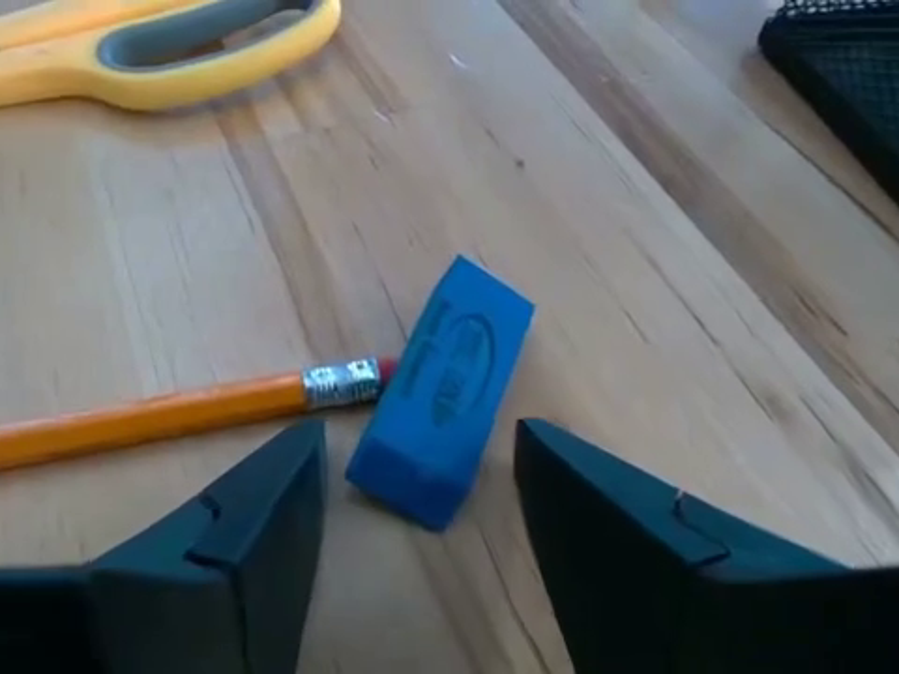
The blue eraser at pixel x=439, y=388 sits 1 centimeter from the gripper's fingertips.
